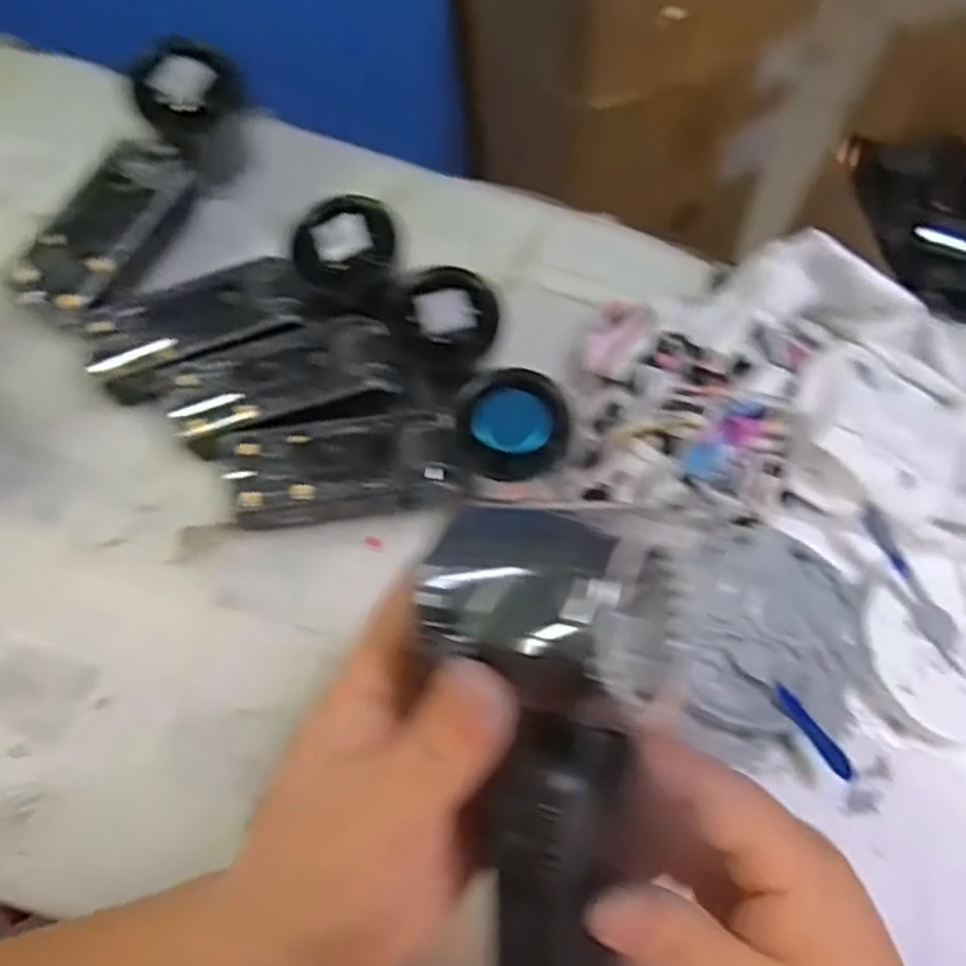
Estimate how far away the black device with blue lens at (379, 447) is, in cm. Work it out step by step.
Edge pixels: (229, 496), (570, 411)
Actual size ≈ 17.2 cm
Size in the image = √((570 − 229)² + (496 − 411)²) = 351 px
Focal length ≈ 790 px
Distance from the camera = focal length × actual size ÷ size in the image = 790 × 17.2 ÷ 351 = 38.7 cm
